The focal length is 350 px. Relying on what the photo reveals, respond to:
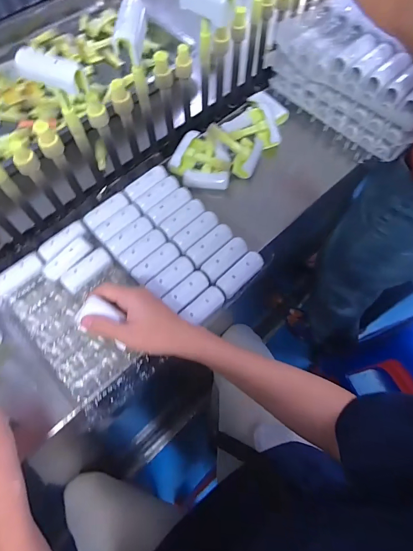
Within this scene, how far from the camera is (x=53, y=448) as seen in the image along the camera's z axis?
2.427 ft

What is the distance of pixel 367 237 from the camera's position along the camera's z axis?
735 mm

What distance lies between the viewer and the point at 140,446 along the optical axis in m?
1.157

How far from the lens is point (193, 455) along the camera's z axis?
1185 millimetres

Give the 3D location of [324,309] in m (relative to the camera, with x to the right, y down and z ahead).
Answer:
(0.347, 0.098, 1.037)

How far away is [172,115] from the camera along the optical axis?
0.579 metres

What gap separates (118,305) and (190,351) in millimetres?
104

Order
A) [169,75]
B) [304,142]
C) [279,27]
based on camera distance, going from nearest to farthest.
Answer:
1. [169,75]
2. [279,27]
3. [304,142]

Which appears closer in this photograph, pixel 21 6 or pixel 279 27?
pixel 279 27

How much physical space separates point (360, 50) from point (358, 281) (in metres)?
0.549

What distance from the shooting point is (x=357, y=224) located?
2.515 feet

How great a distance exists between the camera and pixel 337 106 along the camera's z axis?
59.8 centimetres

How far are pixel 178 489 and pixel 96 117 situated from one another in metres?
1.091

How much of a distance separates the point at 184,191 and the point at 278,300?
85.1 cm

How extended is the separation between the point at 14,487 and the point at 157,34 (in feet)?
2.968

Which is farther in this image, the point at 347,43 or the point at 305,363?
the point at 305,363

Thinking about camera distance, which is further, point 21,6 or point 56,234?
point 21,6

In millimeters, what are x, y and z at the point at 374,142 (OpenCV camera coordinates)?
(288, -229, 588)

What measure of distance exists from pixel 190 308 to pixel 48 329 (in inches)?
7.89

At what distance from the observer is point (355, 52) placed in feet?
1.756

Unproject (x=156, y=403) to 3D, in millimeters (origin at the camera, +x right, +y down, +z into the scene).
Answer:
(-171, 430, 1201)

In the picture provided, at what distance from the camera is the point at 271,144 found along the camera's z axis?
0.626 metres

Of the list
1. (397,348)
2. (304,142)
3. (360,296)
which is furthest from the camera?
(360,296)
